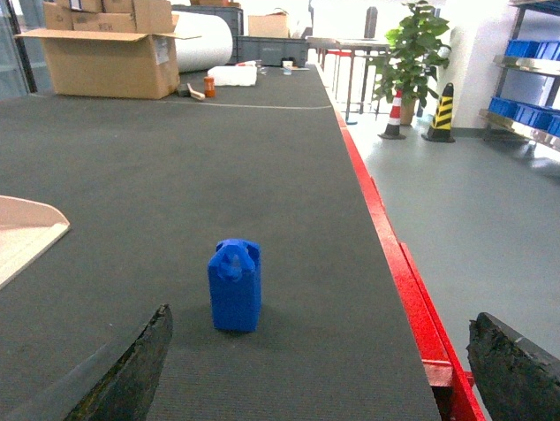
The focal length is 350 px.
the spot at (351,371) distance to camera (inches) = 12.8
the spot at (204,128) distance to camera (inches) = 43.0
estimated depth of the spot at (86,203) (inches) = 25.0
